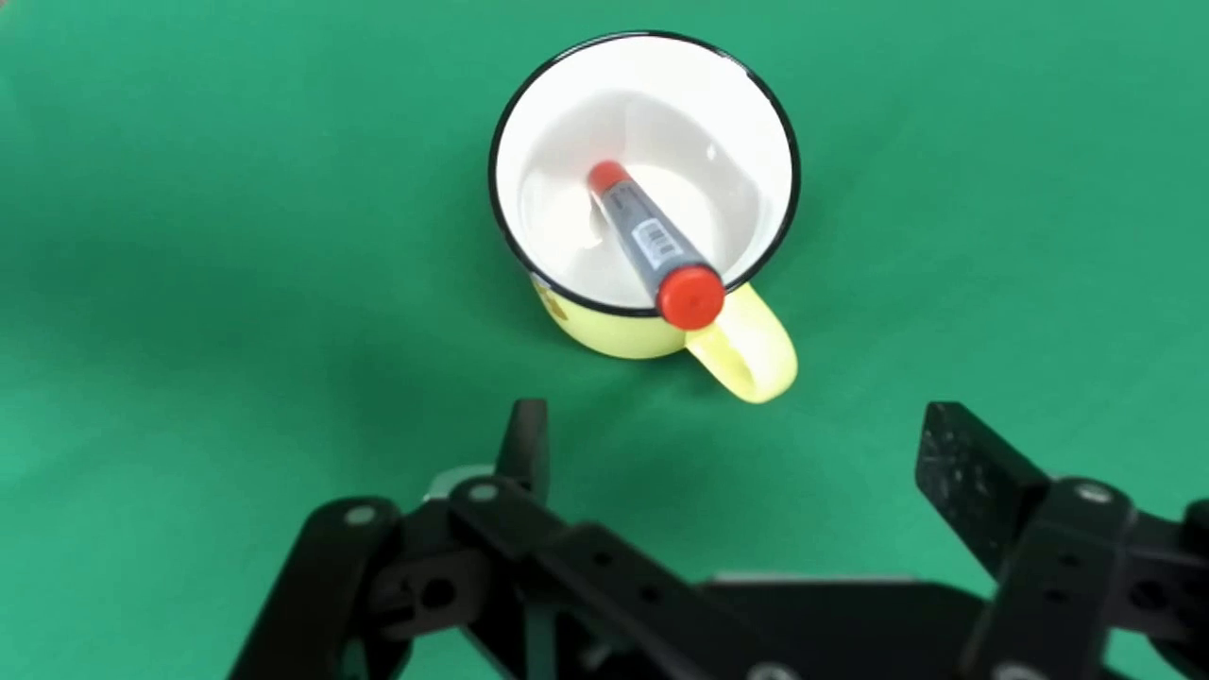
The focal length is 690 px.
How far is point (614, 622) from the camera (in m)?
0.081
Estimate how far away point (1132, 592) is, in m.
0.114
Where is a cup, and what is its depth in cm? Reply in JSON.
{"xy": [644, 100], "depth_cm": 24.5}
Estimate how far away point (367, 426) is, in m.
0.279
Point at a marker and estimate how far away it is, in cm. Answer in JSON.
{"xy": [682, 281], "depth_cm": 17.8}
